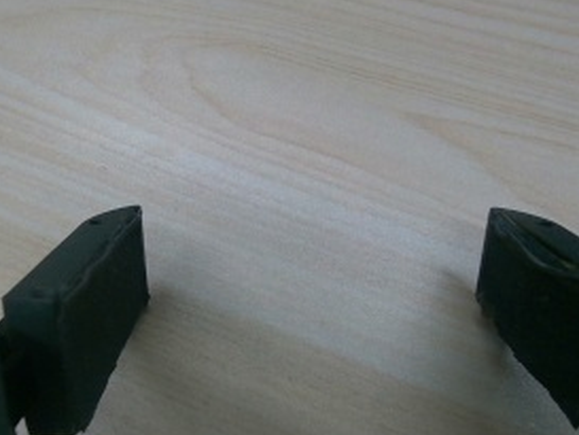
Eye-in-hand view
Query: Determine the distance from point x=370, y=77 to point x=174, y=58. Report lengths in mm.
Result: Straight line: 60 millimeters.
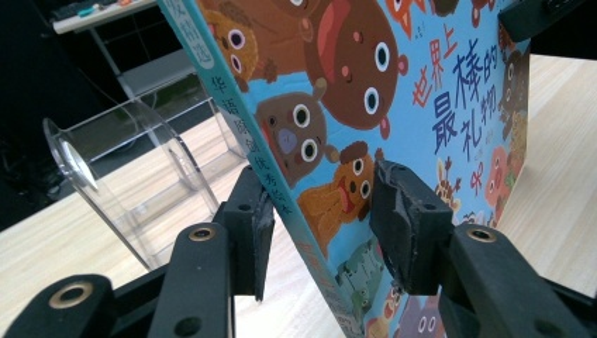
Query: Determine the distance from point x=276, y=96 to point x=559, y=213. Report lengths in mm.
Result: Straight line: 301 millimeters.
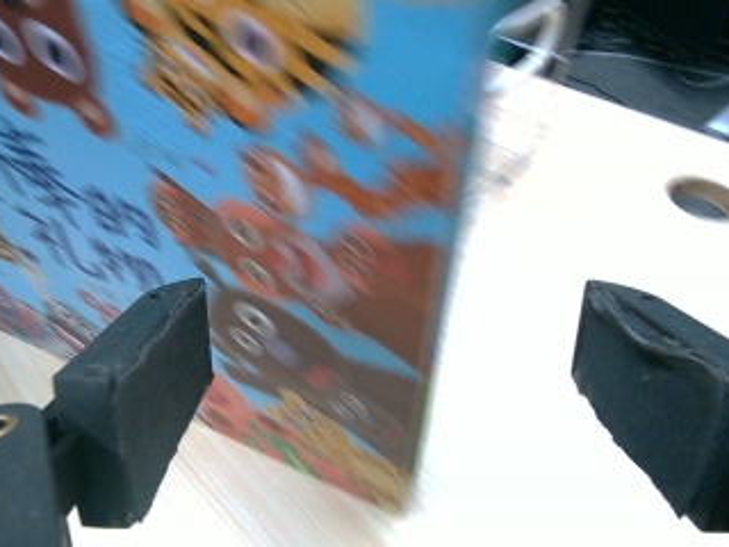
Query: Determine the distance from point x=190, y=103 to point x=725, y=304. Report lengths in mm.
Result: Straight line: 319 millimeters.
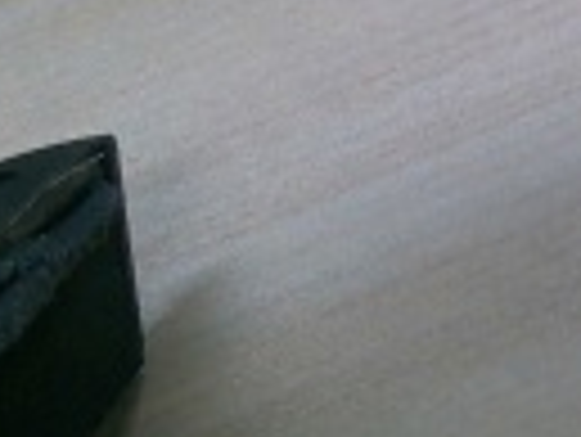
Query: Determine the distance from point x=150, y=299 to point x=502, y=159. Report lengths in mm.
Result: Straight line: 40 millimeters.
